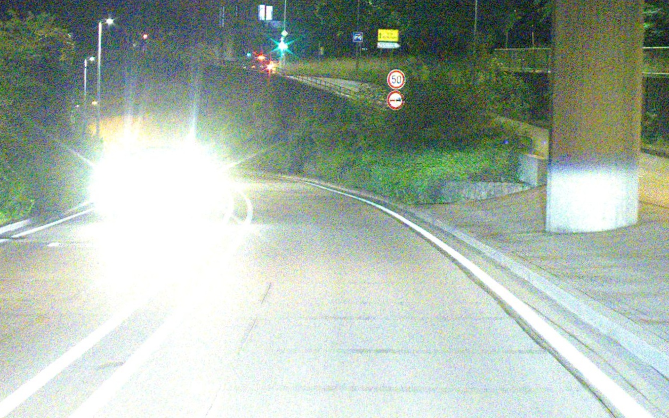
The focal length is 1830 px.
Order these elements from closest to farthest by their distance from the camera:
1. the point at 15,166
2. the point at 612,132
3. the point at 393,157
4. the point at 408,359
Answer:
1. the point at 408,359
2. the point at 612,132
3. the point at 15,166
4. the point at 393,157

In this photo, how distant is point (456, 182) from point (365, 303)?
2471 cm

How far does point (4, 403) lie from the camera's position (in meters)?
10.8

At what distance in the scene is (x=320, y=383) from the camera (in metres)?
11.7

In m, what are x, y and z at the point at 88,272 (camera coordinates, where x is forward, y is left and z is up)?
(21.41, 2.86, -0.73)

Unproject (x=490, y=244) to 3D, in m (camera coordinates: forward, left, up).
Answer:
(26.34, -2.26, -0.51)

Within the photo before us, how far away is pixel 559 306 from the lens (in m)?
17.2

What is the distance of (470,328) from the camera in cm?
1519

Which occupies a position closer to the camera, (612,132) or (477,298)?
(477,298)

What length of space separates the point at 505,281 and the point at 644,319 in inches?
222

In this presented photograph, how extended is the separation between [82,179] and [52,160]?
707 centimetres

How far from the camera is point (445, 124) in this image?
46.9 m

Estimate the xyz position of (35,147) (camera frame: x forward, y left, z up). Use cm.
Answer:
(3436, 560, 114)

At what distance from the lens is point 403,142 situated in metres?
54.8

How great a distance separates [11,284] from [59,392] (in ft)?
27.4

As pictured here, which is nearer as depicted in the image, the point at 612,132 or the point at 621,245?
the point at 621,245

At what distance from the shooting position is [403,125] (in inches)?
2307

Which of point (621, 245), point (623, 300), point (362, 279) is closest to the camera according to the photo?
point (623, 300)

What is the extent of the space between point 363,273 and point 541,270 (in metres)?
2.37

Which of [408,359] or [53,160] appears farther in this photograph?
[53,160]

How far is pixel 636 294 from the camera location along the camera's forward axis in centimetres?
1693

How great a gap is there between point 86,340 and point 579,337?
3.86 m

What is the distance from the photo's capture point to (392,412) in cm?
1059
